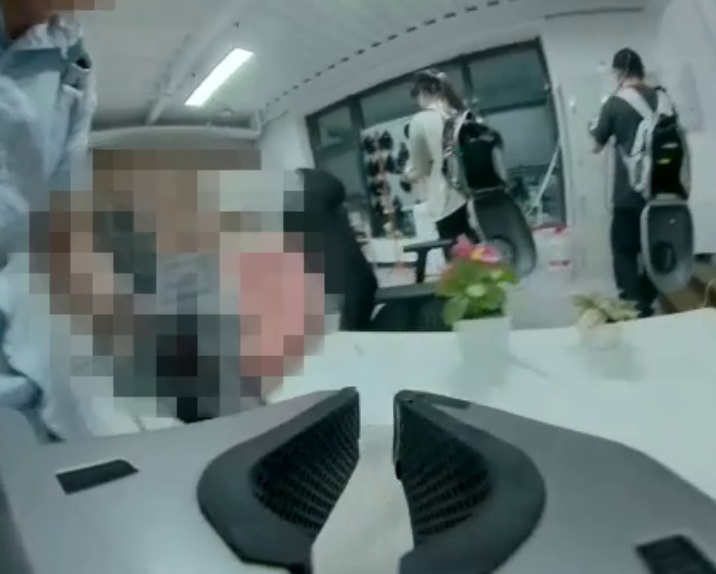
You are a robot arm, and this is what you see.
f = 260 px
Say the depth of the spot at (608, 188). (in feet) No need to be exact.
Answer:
about 5 ft
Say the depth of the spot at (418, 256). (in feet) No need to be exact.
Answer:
about 4 ft
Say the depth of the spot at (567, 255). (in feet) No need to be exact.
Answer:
about 6 ft
